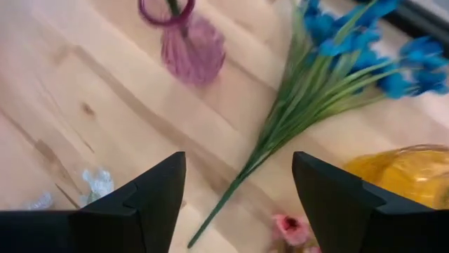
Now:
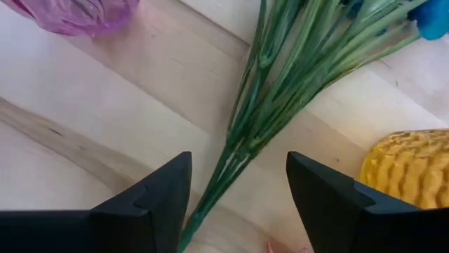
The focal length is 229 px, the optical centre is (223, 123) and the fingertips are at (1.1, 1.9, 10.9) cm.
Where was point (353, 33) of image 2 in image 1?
[335, 91]
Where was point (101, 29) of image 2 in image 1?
[200, 81]
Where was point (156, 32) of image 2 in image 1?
[227, 83]
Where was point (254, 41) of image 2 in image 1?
[280, 91]
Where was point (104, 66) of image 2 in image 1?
[199, 99]
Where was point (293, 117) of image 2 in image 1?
[296, 135]
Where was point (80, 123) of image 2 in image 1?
[184, 127]
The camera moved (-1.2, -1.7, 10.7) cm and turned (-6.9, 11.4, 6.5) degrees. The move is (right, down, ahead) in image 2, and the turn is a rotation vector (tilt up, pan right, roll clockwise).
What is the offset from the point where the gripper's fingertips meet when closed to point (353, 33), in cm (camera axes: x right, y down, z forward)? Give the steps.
In image 1: (335, 91)
Lens distortion: small
With the camera's turn undone = (335, 91) rotated by (6.9, -11.4, -6.5) degrees = (280, 56)
Disparity in x = 280 - 353 = -73 px
Pixels from centre = 280 - 223 = 57 px
Depth = (focal length * move right - pixels from centre * move ahead) / disparity = (229 * (-1.2) - 57 * 10.7) / (-73) = (-274.8 - 609.9) / (-73) = -884.7 / (-73) = 12.1 cm
Right of the camera = (x - centre x) * depth / focal length = (353 - 223) * 12.1 / 229 = 6.9 cm
Down from the camera = (y - centre y) * depth / focal length = (33 - 123) * 12.1 / 229 = -4.8 cm
Offset = (right, down, depth) - fingertips = (6.9, -4.8, 12.1) - (1.1, 1.9, 10.9) = (5.8, -6.7, 1.2) cm
Would closing now pinch that exact spot? no
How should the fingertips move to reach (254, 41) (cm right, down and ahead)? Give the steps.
In image 1: (280, 91)
Lens distortion: small
With the camera's turn undone = (280, 91) rotated by (6.9, -11.4, -6.5) degrees = (229, 60)
Disparity in x = 229 - 254 = -25 px
Pixels from centre = 229 - 223 = 6 px
Depth = (focal length * move right - pixels from centre * move ahead) / disparity = (229 * (-1.2) - 6 * 10.7) / (-25) = (-274.8 - 64.2) / (-25) = -339 / (-25) = 13.6 cm
Right of the camera = (x - centre x) * depth / focal length = (254 - 223) * 13.6 / 229 = 1.8 cm
Down from the camera = (y - centre y) * depth / focal length = (41 - 123) * 13.6 / 229 = -4.9 cm
Offset = (right, down, depth) - fingertips = (1.8, -4.9, 13.6) - (1.1, 1.9, 10.9) = (0.7, -6.8, 2.7) cm
Would closing now pinch that exact spot? no
